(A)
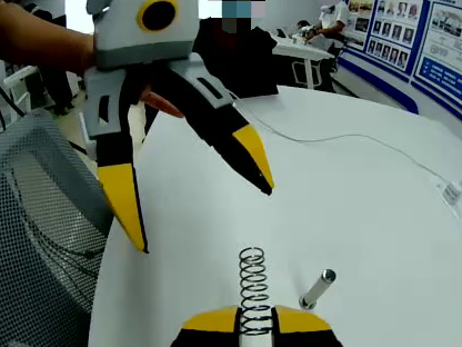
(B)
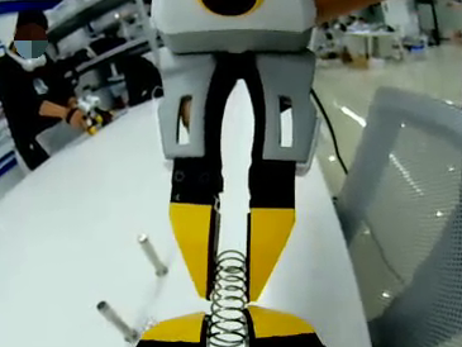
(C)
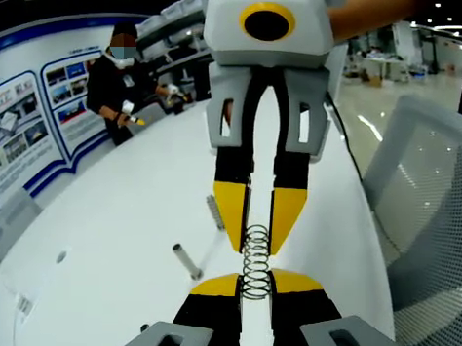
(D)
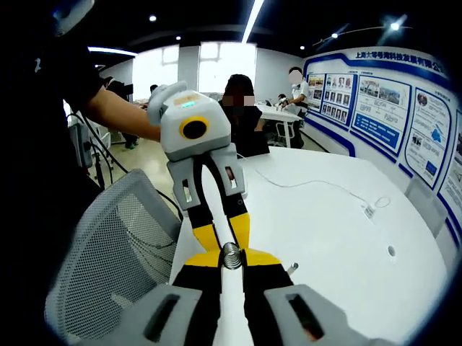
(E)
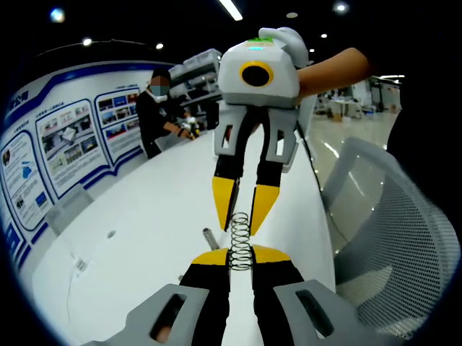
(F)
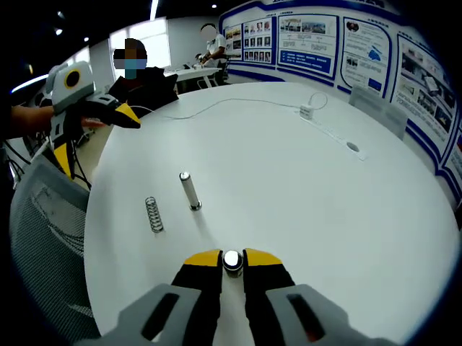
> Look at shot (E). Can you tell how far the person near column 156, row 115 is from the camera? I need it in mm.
1247 mm.
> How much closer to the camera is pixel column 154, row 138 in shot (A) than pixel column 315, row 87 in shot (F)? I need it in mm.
1362 mm.
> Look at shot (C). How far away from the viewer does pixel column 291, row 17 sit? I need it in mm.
75 mm.
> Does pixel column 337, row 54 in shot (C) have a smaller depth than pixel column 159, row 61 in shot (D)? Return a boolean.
True
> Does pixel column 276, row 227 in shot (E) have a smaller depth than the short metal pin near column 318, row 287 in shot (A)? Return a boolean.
False
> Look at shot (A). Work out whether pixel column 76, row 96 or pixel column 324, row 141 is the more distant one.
Pixel column 76, row 96.
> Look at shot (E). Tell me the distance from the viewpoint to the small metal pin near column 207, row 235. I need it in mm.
253 mm.
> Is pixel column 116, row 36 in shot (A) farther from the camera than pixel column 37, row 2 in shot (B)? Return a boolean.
False
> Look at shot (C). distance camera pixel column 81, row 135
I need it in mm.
1864 mm.
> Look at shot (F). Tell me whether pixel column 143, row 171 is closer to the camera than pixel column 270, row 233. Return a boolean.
False
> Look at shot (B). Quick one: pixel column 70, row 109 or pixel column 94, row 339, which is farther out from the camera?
Pixel column 70, row 109.
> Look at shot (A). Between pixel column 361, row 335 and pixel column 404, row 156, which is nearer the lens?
Pixel column 361, row 335.
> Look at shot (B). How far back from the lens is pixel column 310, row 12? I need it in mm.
105 mm.
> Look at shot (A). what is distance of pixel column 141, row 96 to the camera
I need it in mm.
204 mm.
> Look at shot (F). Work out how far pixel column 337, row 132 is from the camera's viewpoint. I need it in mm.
345 mm.
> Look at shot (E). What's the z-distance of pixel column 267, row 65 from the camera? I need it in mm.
95 mm.
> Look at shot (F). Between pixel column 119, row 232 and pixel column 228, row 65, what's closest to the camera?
Pixel column 119, row 232.
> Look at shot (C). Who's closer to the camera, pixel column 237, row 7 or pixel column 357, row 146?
Pixel column 237, row 7.
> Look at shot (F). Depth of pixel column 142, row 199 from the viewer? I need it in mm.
201 mm.
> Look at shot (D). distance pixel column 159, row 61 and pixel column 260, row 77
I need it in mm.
3120 mm.
